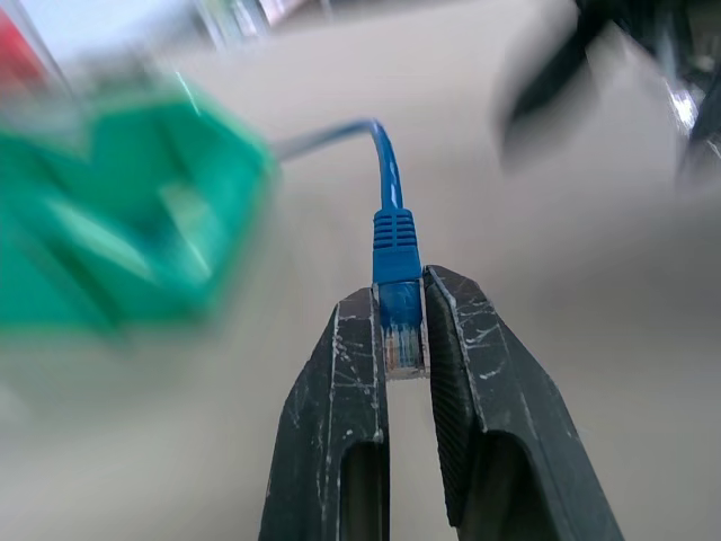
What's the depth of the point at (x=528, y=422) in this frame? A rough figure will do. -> 6 cm, roughly.
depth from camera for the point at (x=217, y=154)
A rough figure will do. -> 23 cm.
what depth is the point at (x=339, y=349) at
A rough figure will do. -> 7 cm.
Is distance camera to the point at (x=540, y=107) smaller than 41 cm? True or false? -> true
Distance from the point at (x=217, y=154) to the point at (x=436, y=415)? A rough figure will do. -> Looks like 20 cm.
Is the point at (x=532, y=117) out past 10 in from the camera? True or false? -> false
